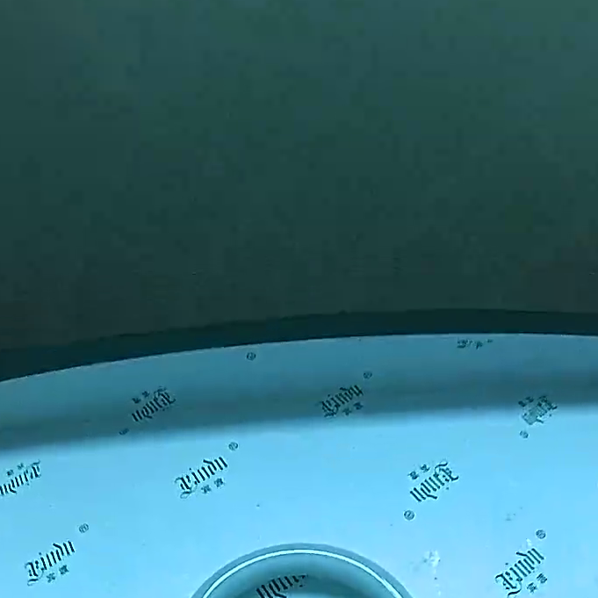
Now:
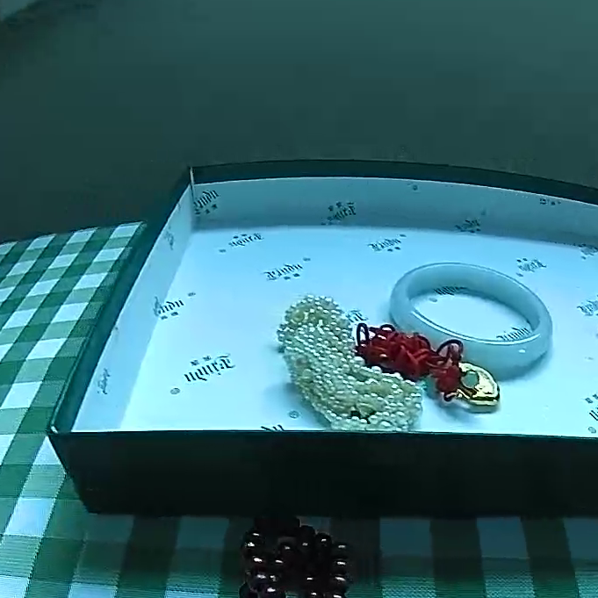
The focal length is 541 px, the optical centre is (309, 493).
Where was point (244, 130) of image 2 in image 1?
[104, 207]
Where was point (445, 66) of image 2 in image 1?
[348, 92]
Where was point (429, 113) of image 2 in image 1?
[332, 157]
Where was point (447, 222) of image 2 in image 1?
[310, 399]
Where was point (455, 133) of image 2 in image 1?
[368, 179]
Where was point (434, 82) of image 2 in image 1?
[334, 116]
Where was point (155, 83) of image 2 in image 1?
out of view
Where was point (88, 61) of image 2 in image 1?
out of view
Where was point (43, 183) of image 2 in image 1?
out of view
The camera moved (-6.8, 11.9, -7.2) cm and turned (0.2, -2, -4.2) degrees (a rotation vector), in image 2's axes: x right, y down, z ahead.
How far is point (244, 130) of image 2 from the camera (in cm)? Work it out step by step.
Same point in image 1: (104, 207)
Lens distortion: too large to triangulate
Depth by eye ~ 43.7 cm
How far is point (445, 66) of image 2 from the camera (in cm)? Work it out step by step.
Same point in image 1: (348, 92)
Lens distortion: too large to triangulate
Depth by eye ~ 37.2 cm
